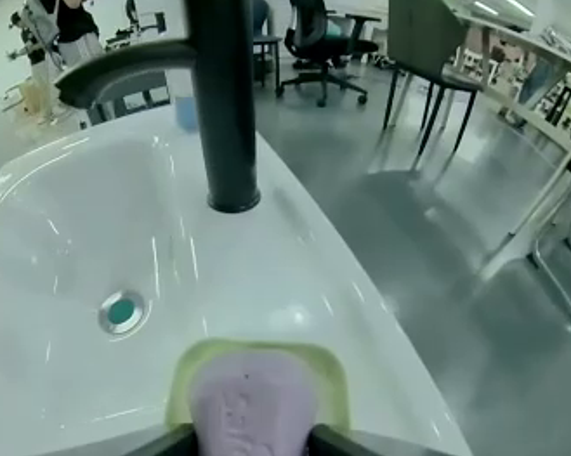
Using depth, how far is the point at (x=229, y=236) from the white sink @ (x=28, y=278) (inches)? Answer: 10.8
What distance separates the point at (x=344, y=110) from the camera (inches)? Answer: 75.0
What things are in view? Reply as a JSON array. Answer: ["white sink", "black faucet", "drain", "green dish", "pale purple block", "gripper", "chairs", "table", "floor"]
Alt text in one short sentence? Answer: A gripper holds a pale purple, soap-like block at a green dish on a white sink with a black faucet.
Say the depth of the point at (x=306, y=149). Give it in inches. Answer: 56.2
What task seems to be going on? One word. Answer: Soap-handling
